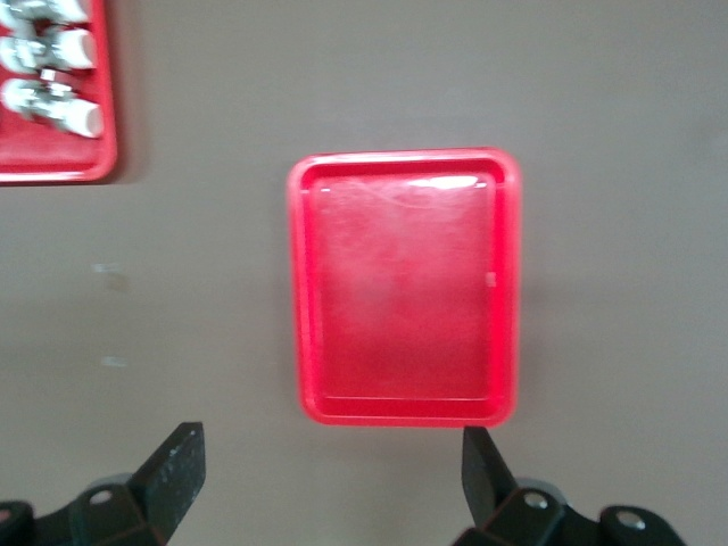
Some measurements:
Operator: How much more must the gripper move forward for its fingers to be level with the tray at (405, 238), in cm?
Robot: 38.3
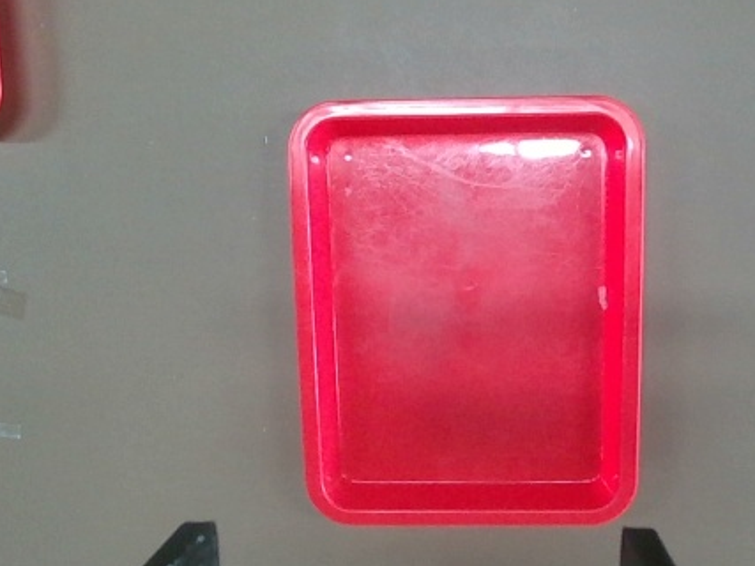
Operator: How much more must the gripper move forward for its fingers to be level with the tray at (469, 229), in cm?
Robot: 38.6
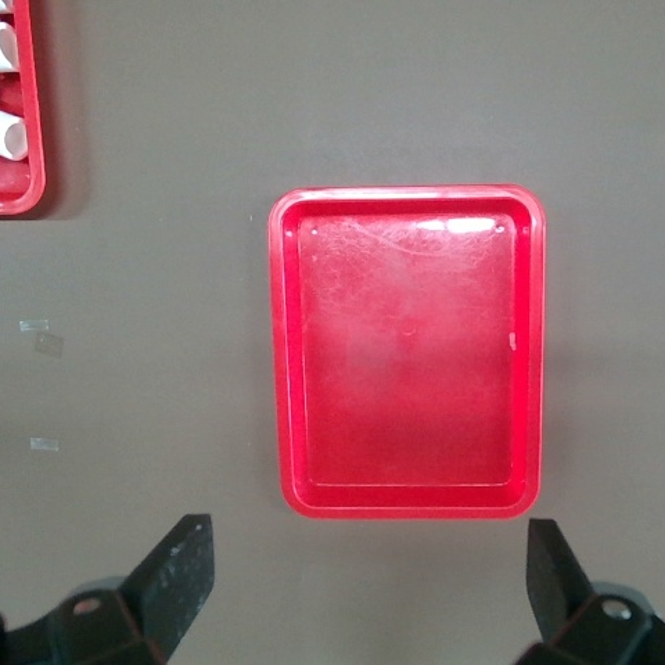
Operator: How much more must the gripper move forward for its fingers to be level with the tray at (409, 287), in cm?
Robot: 38.9
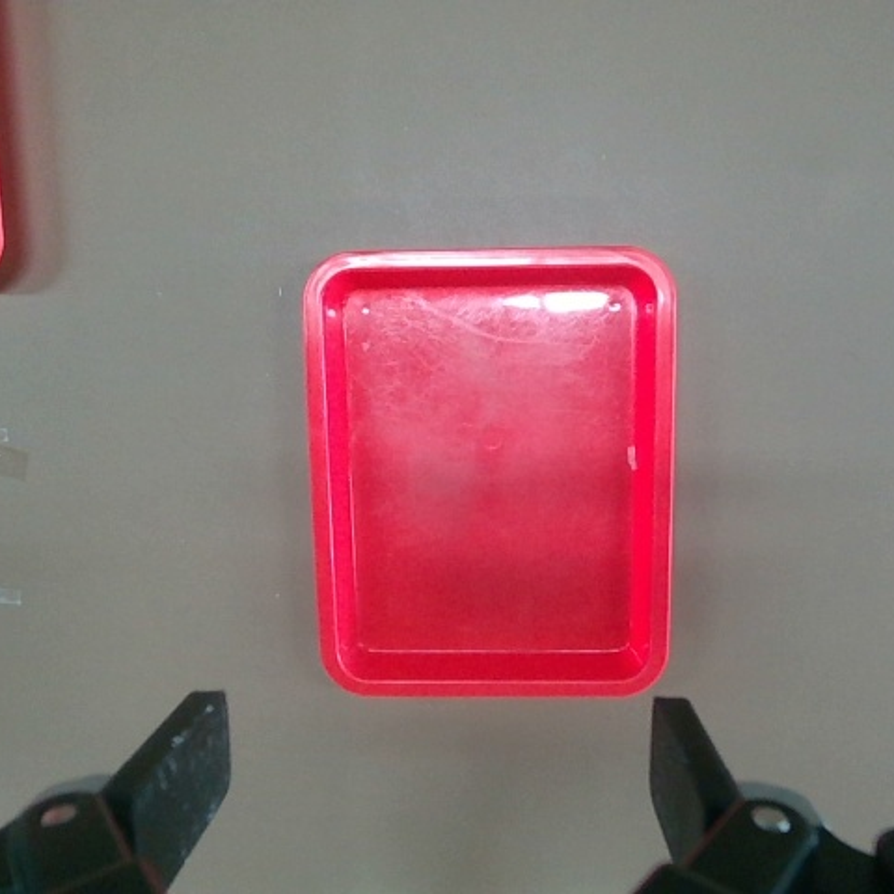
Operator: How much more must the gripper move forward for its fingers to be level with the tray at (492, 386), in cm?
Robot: 38.9
